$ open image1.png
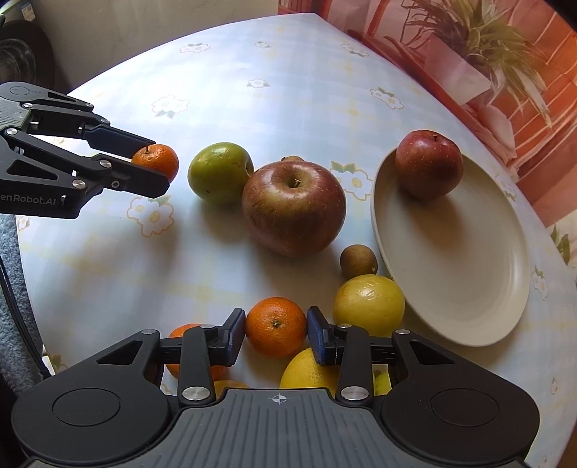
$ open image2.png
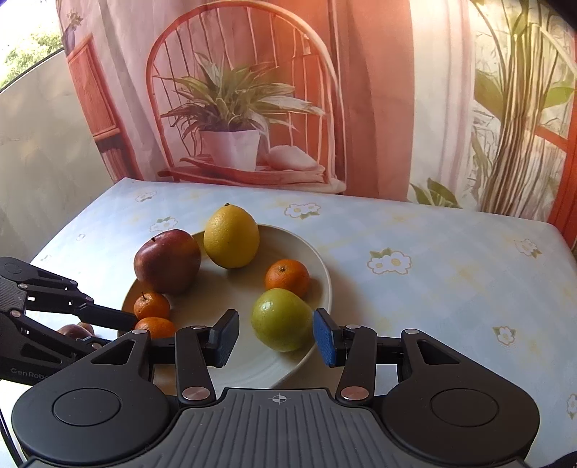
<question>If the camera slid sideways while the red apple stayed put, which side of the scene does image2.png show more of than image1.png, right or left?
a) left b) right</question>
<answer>b</answer>
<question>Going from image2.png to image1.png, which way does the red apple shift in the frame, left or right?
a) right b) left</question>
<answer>a</answer>
